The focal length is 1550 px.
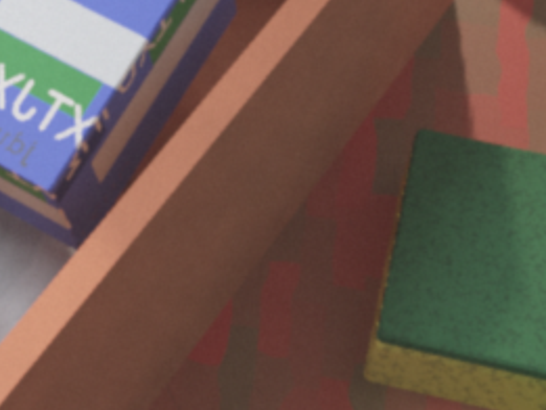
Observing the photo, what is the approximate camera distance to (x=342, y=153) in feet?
2.027

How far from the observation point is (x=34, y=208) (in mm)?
486

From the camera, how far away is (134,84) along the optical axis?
1.559 feet

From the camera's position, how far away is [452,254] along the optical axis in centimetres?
55.3

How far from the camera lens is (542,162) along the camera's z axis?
0.585m

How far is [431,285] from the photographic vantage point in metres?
0.544
